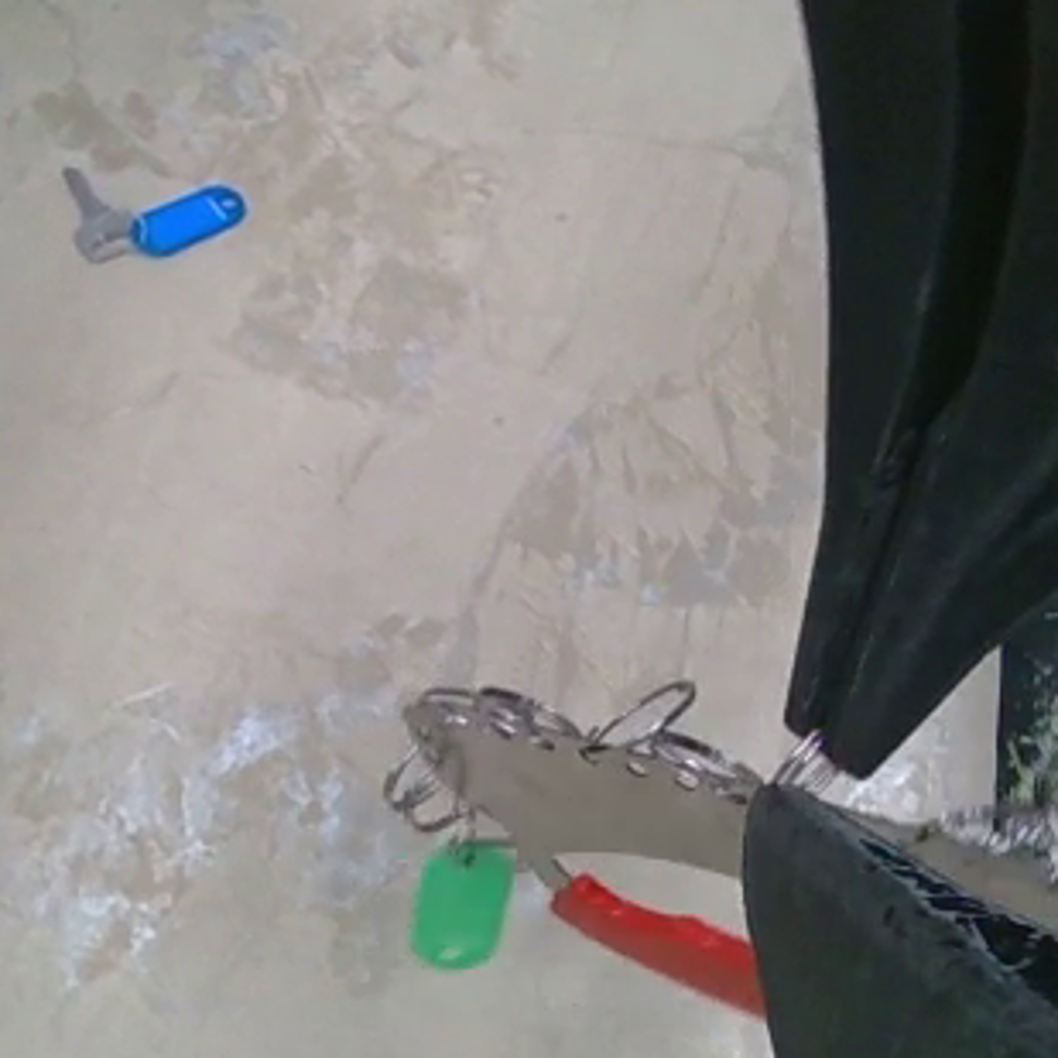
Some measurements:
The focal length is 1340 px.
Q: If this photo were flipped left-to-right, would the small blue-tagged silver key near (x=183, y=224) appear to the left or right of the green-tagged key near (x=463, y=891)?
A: right
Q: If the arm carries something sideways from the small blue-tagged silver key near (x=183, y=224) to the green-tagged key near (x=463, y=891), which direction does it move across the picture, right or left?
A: right
